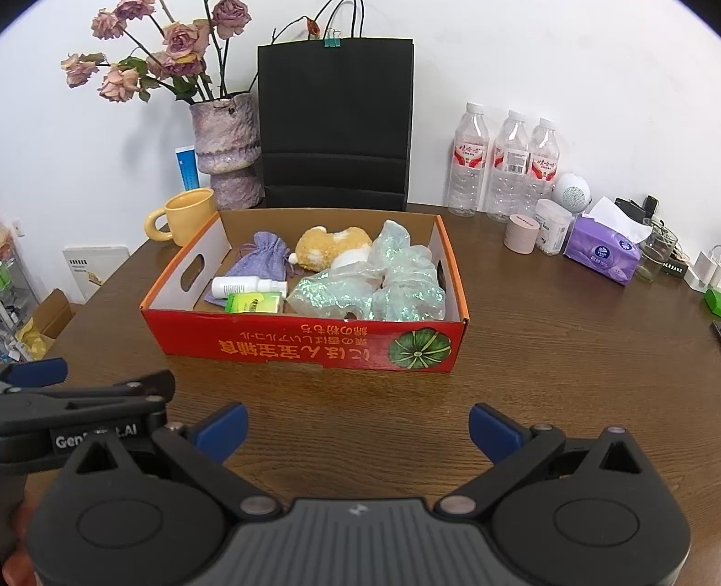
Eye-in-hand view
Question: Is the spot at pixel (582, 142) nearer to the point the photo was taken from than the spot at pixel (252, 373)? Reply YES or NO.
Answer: NO

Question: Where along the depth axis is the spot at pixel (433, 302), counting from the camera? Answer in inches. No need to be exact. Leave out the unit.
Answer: 13

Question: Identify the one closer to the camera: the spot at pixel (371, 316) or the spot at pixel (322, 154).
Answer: spot at pixel (371, 316)

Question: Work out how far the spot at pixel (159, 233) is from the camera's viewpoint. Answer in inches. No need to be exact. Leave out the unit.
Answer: 21

